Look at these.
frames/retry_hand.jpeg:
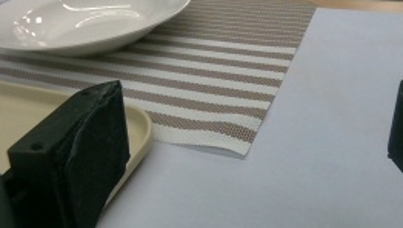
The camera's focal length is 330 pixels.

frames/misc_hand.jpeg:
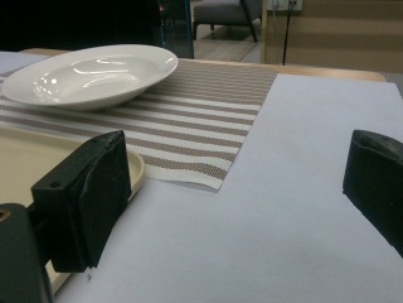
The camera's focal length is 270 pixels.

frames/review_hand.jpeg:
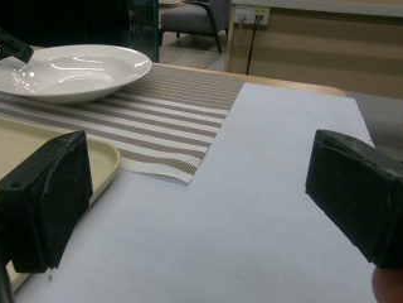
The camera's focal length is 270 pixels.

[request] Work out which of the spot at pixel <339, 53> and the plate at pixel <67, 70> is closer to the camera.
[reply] The plate at pixel <67, 70>.
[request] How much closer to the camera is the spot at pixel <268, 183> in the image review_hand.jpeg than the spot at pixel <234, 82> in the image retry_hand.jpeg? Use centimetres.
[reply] 3.7 cm.
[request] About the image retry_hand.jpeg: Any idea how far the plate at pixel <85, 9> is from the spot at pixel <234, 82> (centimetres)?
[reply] Approx. 24.3 cm.
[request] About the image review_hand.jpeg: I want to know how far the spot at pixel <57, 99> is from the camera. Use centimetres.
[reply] Approx. 30.1 cm.
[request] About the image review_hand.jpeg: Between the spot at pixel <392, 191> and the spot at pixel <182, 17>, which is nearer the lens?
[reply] The spot at pixel <392, 191>.
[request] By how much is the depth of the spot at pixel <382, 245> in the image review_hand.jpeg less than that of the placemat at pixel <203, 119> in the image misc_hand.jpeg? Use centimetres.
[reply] 22.8 cm.
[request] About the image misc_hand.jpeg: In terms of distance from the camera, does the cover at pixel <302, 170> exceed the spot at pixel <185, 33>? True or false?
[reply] False.
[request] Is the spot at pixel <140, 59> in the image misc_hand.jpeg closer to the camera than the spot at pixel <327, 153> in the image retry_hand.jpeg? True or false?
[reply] False.
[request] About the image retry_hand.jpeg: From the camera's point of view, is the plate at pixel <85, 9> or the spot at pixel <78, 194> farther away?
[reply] The plate at pixel <85, 9>.
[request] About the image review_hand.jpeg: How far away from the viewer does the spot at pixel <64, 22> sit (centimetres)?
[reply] Approx. 123.3 cm.
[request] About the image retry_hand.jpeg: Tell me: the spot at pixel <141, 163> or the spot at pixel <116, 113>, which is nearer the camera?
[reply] The spot at pixel <116, 113>.
